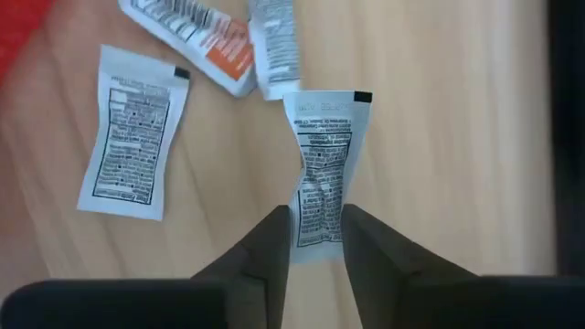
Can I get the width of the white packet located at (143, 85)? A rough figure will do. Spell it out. Twenty-seven millimetres
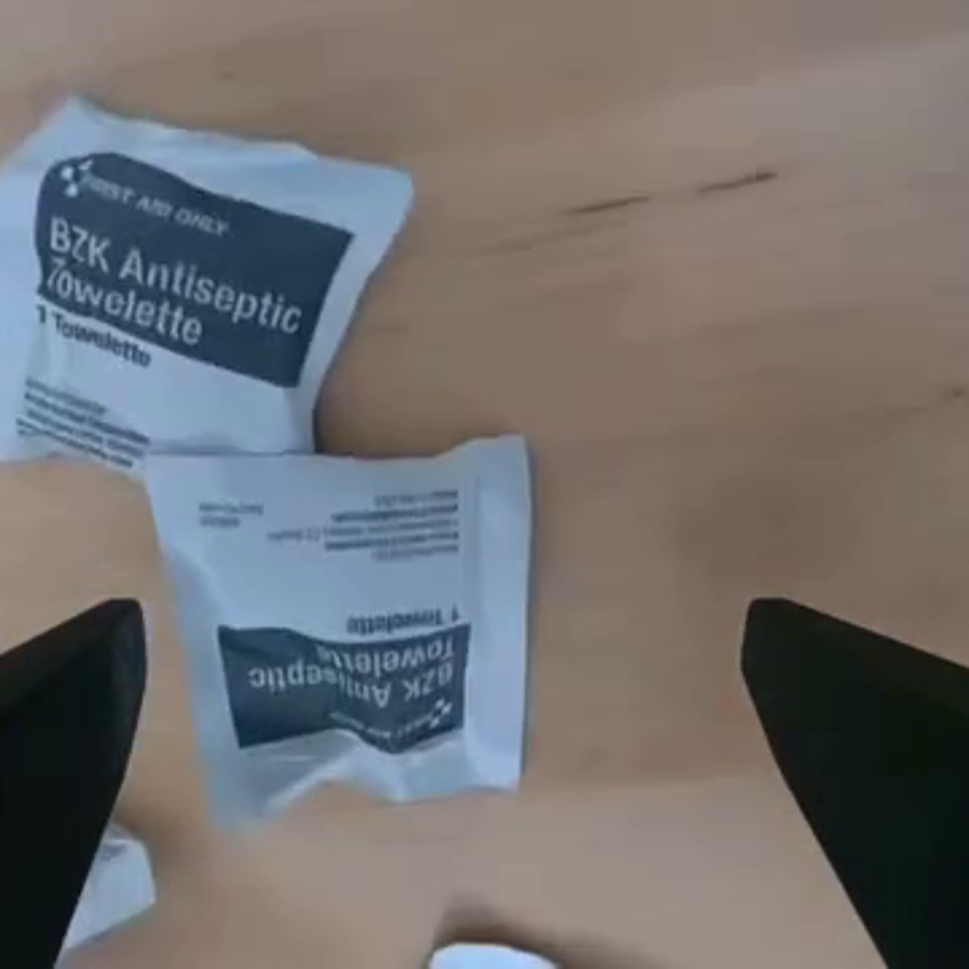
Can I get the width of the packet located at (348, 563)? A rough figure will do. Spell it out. Forty-eight millimetres
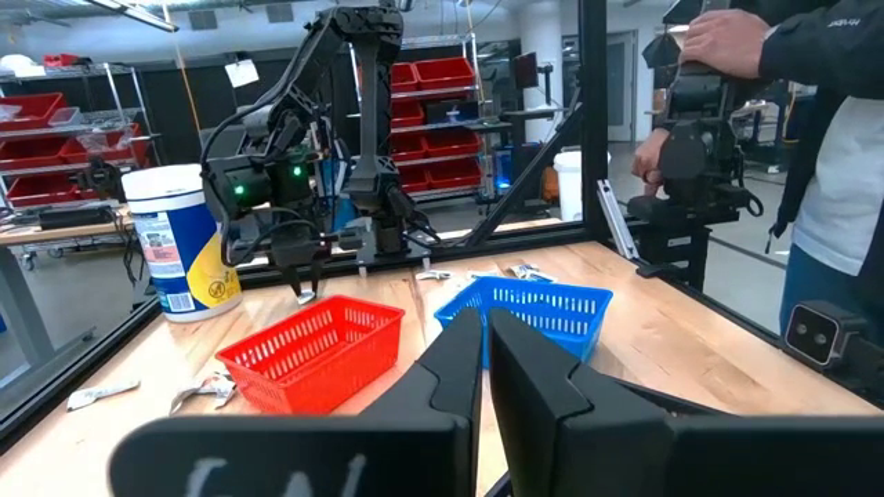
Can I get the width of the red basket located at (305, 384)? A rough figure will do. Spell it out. One hundred fifty-nine millimetres
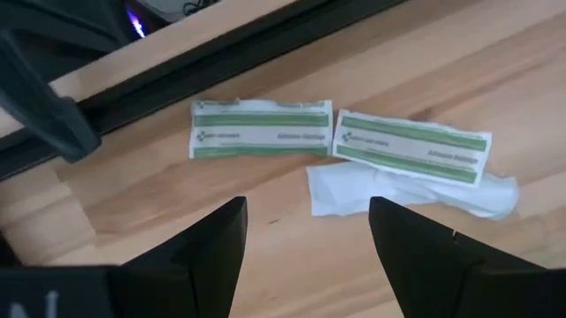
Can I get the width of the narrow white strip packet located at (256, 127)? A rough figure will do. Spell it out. Thirty-three millimetres
